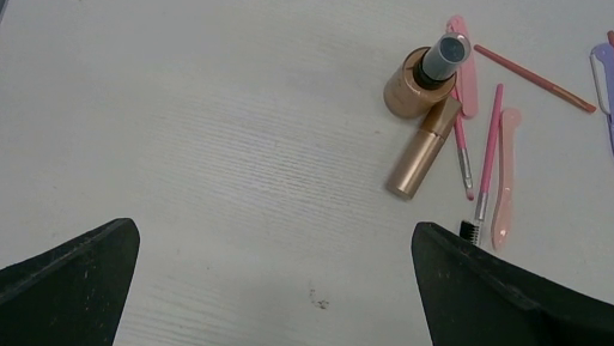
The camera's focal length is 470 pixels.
Q1. If a rail moved the gripper sideways until it reached the gold tube, would it carry the gripper left or right in the camera image?
A1. right

Q2. Suppose the photo fades out column by column, beginning on the right. Is the gold tube gone before the middle of the picture?
A2. yes

